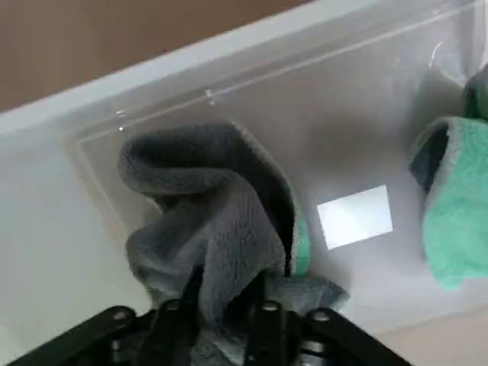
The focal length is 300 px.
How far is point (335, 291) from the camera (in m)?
0.20
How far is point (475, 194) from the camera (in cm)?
13.6
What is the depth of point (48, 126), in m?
0.16
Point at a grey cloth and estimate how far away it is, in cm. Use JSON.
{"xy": [229, 220], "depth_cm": 13.4}
